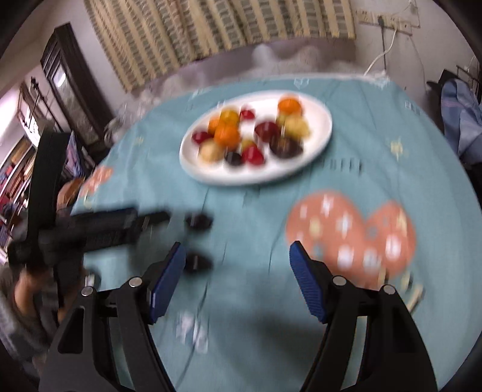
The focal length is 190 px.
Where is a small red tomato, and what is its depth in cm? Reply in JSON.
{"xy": [251, 155], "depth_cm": 24.0}
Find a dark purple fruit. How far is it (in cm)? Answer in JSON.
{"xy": [285, 147], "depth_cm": 23.1}
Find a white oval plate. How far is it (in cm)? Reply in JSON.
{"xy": [286, 166], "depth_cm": 20.3}
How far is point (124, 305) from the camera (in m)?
0.055
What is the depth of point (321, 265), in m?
0.088
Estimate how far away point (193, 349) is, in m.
0.138
